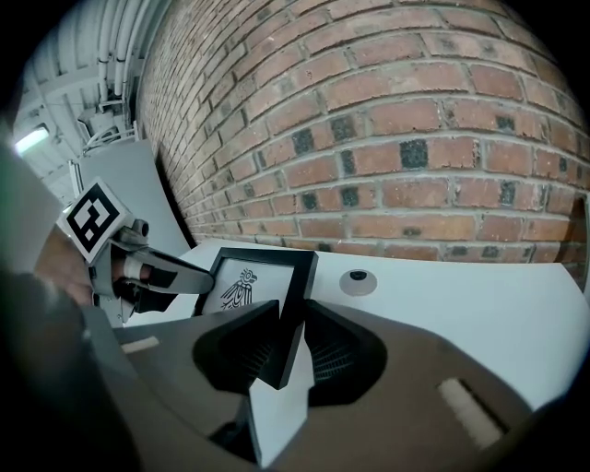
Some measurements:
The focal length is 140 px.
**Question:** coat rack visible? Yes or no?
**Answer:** No

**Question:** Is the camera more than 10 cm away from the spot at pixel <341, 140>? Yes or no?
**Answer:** Yes

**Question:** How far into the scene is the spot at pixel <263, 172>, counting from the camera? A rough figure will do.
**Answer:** 32 cm

